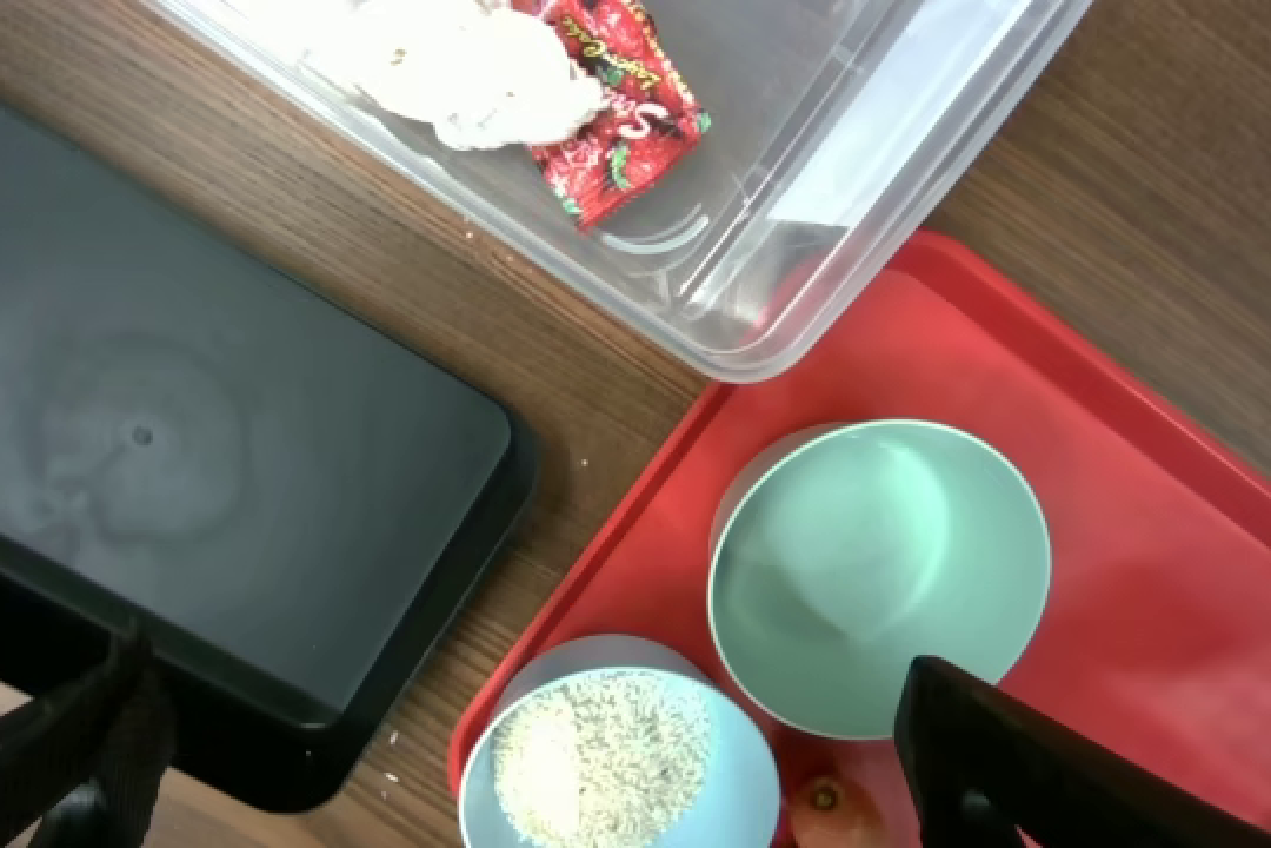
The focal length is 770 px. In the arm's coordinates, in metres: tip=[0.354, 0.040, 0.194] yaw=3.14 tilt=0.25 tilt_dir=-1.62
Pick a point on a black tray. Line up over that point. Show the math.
Black tray: pixel (22, 316)
Going straight down, the gripper lands at: (525, 405)
Offset right in the picture ≈ -0.189 m
Offset up in the picture ≈ 0.033 m
Picture right, in the arm's axes = (cos(yaw), sin(yaw)) = (cos(3.14), sin(3.14)) = (-1.000, 0.002)
Picture up, in the arm's axes = (-sin(yaw), cos(yaw)) = (-0.002, -1.000)
Move = offset right × picture right + offset up × picture up = -0.189 × (-1.000, 0.002) + 0.033 × (-0.002, -1.000) = (0.189, -0.033) m
New position = tip + move = (0.354, 0.040) + (0.189, -0.033) = (0.543, 0.007) m
Distance to move = √(0.189² + (-0.033)²) = 0.192 m
Lined up before the move (within 0.02 m)? 0.192 ≥ 0.02, so no
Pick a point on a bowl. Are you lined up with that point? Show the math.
Bowl: pixel (879, 540)
Going straight down, the gripper lands at: (525, 405)
Offset right in the picture ≈ 0.144 m
Offset up in the picture ≈ -0.055 m
Picture right, in the arm's axes = (cos(yaw), sin(yaw)) = (cos(3.14), sin(3.14)) = (-1.000, 0.002)
Picture up, in the arm's axes = (-sin(yaw), cos(yaw)) = (-0.002, -1.000)
Move = offset right × picture right + offset up × picture up = 0.144 × (-1.000, 0.002) + (-0.055) × (-0.002, -1.000) = (-0.144, 0.055) m
New position = tip + move = (0.354, 0.040) + (-0.144, 0.055) = (0.210, 0.095) m
Distance to move = √((-0.144)² + 0.055²) = 0.154 m
Lined up (within 0.02 m)? 0.154 ≥ 0.02, so no
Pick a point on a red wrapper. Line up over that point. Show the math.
Red wrapper: pixel (622, 151)
Going straight down, the gripper lands at: (525, 405)
Offset right in the picture ≈ 0.032 m
Offset up in the picture ≈ 0.090 m
Picture right, in the arm's axes = (cos(yaw), sin(yaw)) = (cos(3.14), sin(3.14)) = (-1.000, 0.002)
Picture up, in the arm's axes = (-sin(yaw), cos(yaw)) = (-0.002, -1.000)
Move = offset right × picture right + offset up × picture up = 0.032 × (-1.000, 0.002) + 0.090 × (-0.002, -1.000) = (-0.032, -0.090) m
New position = tip + move = (0.354, 0.040) + (-0.032, -0.090) = (0.322, -0.050) m
Distance to move = √((-0.032)² + (-0.090)²) = 0.096 m
Lined up before the move (within 0.02 m)? 0.096 ≥ 0.02, so no
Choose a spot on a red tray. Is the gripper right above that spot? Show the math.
Red tray: pixel (1152, 667)
Going straight down, the gripper lands at: (525, 405)
Offset right in the picture ≈ 0.272 m
Offset up in the picture ≈ -0.114 m
Picture right, in the arm's axes = (cos(yaw), sin(yaw)) = (cos(3.14), sin(3.14)) = (-1.000, 0.002)
Picture up, in the arm's axes = (-sin(yaw), cos(yaw)) = (-0.002, -1.000)
Move = offset right × picture right + offset up × picture up = 0.272 × (-1.000, 0.002) + (-0.114) × (-0.002, -1.000) = (-0.272, 0.115) m
New position = tip + move = (0.354, 0.040) + (-0.272, 0.115) = (0.082, 0.155) m
Distance to move = √((-0.272)² + 0.115²) = 0.295 m
Lined up (within 0.02 m)? 0.295 ≥ 0.02, so no
